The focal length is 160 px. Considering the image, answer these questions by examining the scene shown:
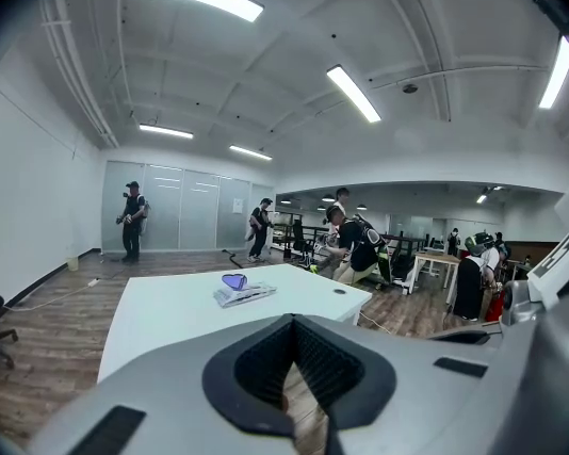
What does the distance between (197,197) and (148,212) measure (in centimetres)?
138.1

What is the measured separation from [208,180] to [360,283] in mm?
4698

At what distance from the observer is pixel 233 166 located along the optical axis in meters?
4.84

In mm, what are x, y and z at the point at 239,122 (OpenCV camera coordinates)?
(-1194, -2779, 3781)

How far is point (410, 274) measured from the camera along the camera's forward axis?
2.72 metres

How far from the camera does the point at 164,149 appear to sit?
362.0 cm

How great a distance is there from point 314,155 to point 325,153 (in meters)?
0.40

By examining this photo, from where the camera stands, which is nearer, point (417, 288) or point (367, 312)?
point (367, 312)

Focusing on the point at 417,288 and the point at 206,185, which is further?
the point at 206,185

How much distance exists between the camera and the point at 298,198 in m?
5.89

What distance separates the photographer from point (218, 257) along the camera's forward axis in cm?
395.8

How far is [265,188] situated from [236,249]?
2.36 metres

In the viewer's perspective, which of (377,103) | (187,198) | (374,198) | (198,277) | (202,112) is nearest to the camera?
(198,277)

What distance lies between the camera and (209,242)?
4505mm

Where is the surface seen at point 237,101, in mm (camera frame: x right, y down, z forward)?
(-1079, -2850, 3091)

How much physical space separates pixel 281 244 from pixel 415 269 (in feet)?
14.54

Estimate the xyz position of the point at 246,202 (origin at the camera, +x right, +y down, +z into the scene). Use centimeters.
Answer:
(-123.4, -80.7, 517.6)

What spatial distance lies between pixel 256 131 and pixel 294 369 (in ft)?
16.19

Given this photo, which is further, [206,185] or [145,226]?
[206,185]

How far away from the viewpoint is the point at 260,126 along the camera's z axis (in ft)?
13.37

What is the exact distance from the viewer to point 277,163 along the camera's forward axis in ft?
18.74

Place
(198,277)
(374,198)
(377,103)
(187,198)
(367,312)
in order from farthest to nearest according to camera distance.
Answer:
(374,198) → (187,198) → (377,103) → (367,312) → (198,277)

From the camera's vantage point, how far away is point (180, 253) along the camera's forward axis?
3903mm
